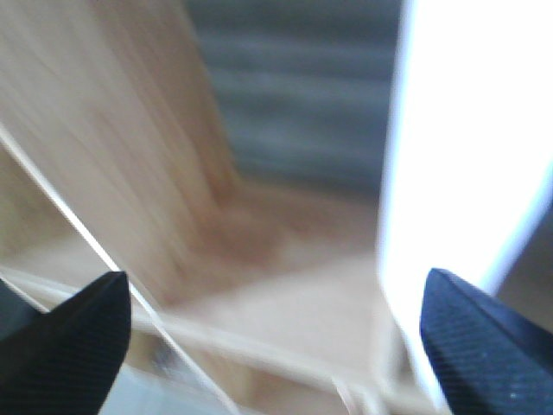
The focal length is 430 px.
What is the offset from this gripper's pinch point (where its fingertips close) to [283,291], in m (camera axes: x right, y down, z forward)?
(0.012, 0.111, 0.496)

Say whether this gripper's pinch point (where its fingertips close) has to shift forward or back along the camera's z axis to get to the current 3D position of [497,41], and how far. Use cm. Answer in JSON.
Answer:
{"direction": "forward", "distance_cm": 4.1}

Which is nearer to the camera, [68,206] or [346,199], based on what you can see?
[68,206]

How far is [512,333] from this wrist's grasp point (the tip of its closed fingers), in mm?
59

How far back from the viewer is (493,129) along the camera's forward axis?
180 millimetres

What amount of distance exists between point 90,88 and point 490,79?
0.392m

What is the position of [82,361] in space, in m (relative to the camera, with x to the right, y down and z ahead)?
(-0.041, 0.036, 0.091)

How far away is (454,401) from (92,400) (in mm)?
83

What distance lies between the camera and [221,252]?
26.77 inches

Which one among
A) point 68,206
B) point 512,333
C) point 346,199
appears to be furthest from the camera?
point 346,199

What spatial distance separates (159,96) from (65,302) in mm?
488

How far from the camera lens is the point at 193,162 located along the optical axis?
2.157 feet

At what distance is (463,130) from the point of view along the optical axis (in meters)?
0.198

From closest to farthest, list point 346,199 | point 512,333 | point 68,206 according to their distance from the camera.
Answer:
point 512,333 → point 68,206 → point 346,199

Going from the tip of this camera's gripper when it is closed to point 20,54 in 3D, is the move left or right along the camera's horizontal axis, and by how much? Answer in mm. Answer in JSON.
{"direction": "left", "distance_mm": 216}

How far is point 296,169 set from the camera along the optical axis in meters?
0.791

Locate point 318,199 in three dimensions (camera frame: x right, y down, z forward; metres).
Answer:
(0.077, 0.009, 0.763)

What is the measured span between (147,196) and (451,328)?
501 millimetres

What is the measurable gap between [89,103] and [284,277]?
0.355m

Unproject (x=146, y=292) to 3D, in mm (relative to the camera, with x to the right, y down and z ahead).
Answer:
(-177, 136, 592)

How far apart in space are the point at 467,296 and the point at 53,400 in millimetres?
89

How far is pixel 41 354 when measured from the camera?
0.251 ft

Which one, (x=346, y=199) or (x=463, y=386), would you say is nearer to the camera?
(x=463, y=386)

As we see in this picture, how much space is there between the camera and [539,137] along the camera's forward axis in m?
0.159

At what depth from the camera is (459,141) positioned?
204 millimetres

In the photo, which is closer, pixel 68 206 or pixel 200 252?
pixel 68 206

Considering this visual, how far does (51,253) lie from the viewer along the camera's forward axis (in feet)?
2.600
